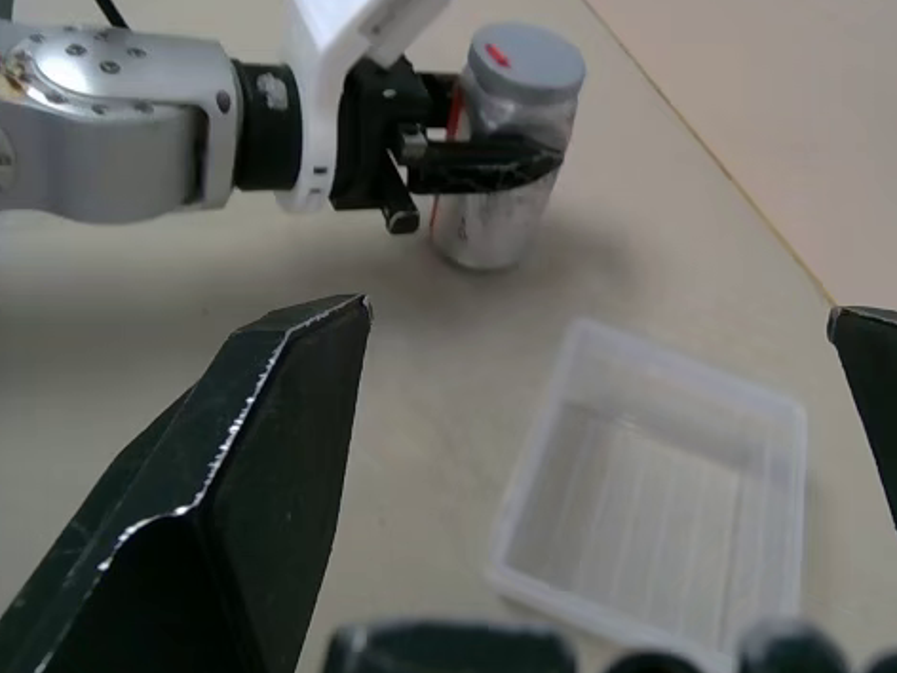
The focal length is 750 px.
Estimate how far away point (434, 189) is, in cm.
30.8
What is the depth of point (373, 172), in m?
0.295
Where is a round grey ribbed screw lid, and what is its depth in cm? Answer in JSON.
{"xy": [531, 65], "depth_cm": 31.3}
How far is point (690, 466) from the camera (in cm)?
32.4
